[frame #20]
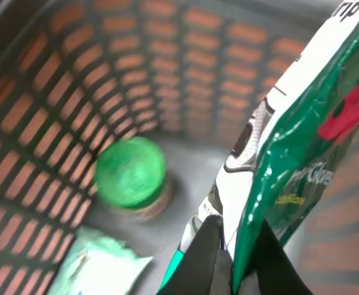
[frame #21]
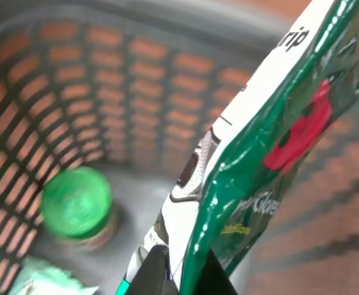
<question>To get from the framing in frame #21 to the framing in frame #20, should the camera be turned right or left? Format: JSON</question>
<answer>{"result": "left"}</answer>
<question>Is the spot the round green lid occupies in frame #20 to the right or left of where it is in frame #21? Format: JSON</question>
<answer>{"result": "right"}</answer>
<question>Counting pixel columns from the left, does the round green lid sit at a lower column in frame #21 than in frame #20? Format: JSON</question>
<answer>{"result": "yes"}</answer>
